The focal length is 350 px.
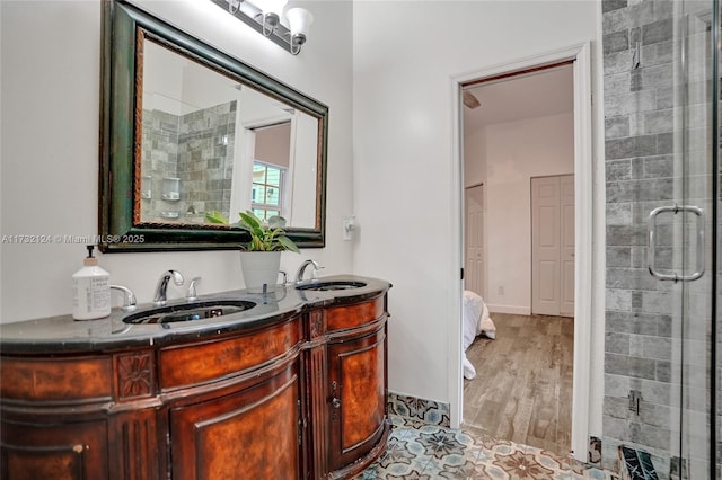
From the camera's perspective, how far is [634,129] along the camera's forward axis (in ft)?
5.83

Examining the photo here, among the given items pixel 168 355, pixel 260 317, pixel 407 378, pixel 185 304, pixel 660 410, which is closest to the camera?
pixel 168 355

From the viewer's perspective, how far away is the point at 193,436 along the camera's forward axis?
3.25 feet

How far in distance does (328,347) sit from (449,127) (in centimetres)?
155

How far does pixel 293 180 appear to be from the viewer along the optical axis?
2141 millimetres

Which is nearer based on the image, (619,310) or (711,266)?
(711,266)

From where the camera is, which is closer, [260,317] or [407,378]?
[260,317]

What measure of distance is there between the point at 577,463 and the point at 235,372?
6.21ft

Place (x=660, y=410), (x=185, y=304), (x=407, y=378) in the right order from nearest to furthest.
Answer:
1. (x=185, y=304)
2. (x=660, y=410)
3. (x=407, y=378)

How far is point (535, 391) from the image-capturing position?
2699mm

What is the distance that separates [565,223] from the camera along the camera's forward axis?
5.05 metres

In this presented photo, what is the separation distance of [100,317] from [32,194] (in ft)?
1.42

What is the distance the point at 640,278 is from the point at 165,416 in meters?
2.13

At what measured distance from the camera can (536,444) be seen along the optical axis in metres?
2.04

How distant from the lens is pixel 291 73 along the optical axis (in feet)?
6.91

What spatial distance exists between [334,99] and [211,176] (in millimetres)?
1182

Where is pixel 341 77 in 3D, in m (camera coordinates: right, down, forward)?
(-0.14, -1.16, 2.52)

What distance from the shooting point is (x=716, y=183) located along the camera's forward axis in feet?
3.88

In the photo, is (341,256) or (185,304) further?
(341,256)

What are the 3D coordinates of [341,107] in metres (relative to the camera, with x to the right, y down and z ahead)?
(-0.14, -0.95, 2.52)

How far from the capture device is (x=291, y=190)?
2.12 m

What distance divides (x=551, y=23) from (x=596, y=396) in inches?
81.0

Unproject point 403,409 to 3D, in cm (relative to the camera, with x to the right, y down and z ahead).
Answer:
(29, 115, 238)
